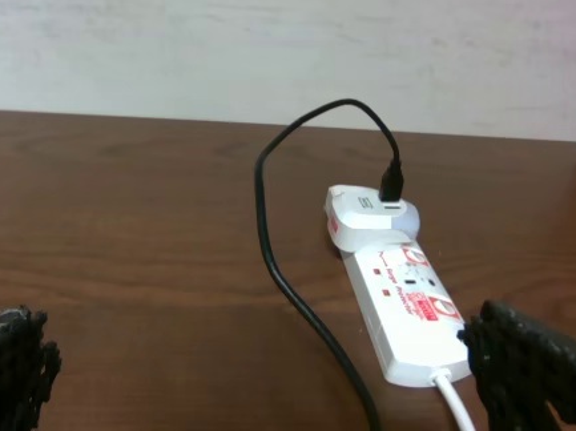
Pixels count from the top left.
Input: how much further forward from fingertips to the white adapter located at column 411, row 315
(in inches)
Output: 6.3
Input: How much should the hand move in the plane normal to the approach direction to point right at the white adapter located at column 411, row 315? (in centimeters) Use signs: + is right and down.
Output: (11.2, 12.9)
